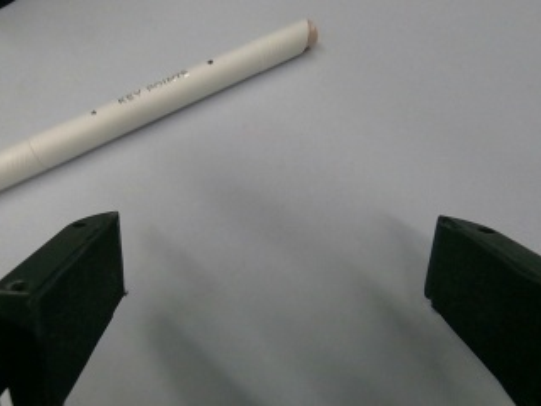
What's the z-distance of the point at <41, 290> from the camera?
approx. 5.6 cm
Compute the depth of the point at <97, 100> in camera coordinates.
approx. 14.4 cm
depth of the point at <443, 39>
approx. 16.8 cm
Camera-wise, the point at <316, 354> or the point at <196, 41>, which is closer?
the point at <316, 354>
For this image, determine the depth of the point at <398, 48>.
approx. 16.4 cm
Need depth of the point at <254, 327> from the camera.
approx. 11.0 cm
